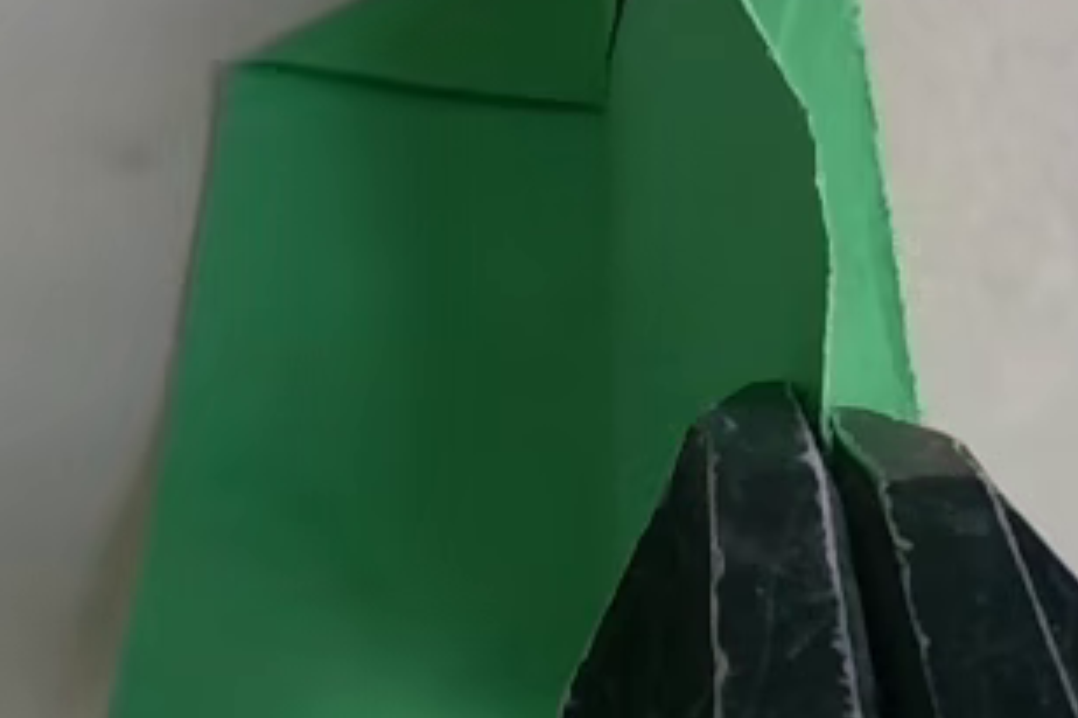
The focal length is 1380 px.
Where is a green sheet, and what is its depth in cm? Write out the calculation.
Position in the image: (540, 197)
Edges: (202, 222), (905, 346)
Size in pixels = sqrt((905 - 202)**2 + (346 - 222)**2) = 714 px
Real size ~ 7.3 cm
Distance = focal length * real size / size in pixels = 1380 * 7.3 / 714 = 14.1 cm
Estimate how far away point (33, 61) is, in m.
0.14
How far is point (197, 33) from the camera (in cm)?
15.0
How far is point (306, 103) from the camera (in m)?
0.15
